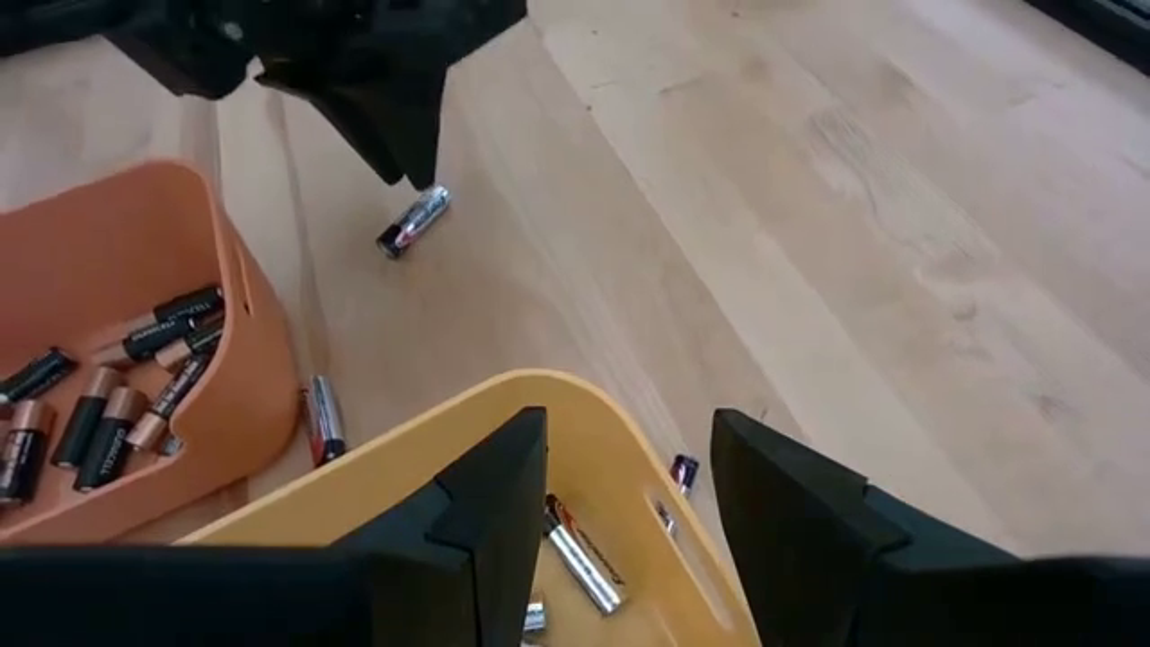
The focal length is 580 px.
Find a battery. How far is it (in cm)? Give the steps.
Pixel: (401, 234)
Endpoints: (384, 252), (447, 189)
Size in pixels = sqrt((447 - 384)**2 + (252 - 189)**2) = 89 px
Physical size ~ 5.2 cm
Distance from the camera = focal length * physical size / size in pixels = 580 * 5.2 / 89 = 33.9 cm
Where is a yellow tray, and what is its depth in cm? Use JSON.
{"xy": [685, 610], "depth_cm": 19.2}
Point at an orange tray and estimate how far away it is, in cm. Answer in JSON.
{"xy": [130, 241], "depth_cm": 28.4}
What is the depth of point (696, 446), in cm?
24.9
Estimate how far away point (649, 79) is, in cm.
38.3
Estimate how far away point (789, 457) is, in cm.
8.3
